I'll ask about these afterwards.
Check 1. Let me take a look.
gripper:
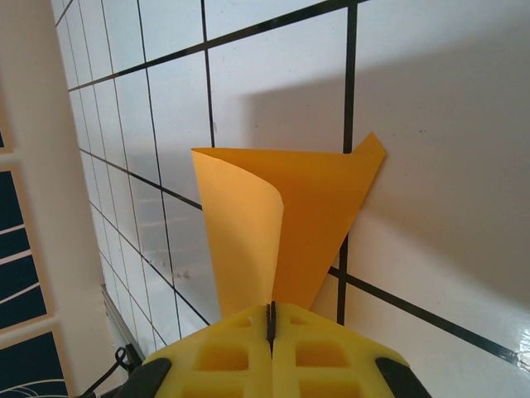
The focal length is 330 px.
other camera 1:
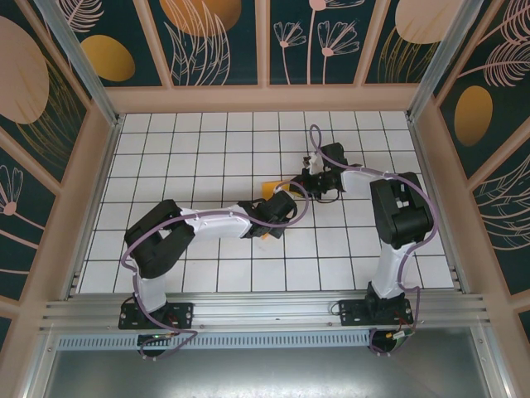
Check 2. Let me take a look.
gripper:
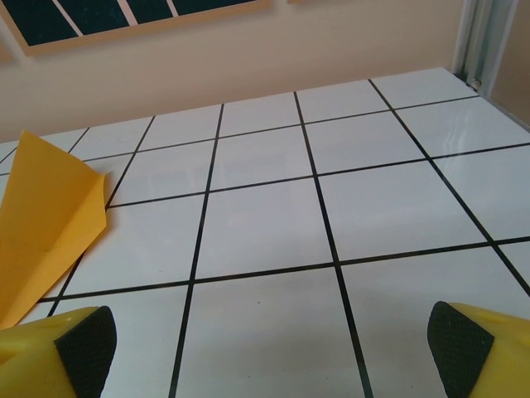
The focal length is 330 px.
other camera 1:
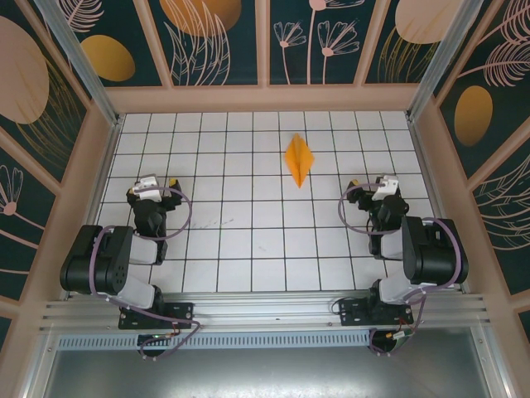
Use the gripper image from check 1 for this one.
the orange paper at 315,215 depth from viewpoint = 12 centimeters
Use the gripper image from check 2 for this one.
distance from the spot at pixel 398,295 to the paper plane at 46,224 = 28 centimeters
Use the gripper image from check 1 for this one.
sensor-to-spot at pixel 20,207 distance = 61 centimeters
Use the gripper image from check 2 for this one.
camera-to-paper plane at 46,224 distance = 28 centimeters
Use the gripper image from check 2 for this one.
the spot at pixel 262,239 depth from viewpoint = 24 centimeters
